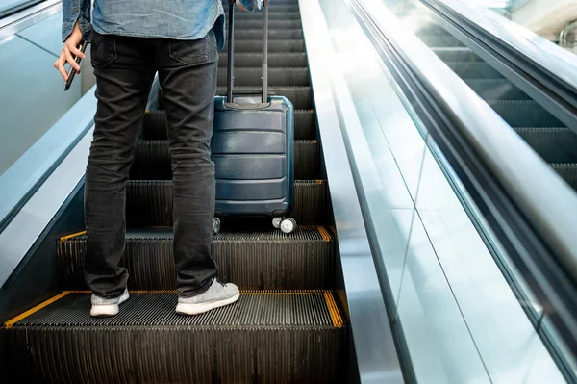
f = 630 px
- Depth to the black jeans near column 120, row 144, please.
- ~185.2 cm.
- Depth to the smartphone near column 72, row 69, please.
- ~180.5 cm.
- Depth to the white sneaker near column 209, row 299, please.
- ~193.3 cm.
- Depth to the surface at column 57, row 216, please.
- ~209.6 cm.
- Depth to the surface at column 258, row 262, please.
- ~216.0 cm.
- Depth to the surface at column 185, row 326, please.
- ~184.3 cm.
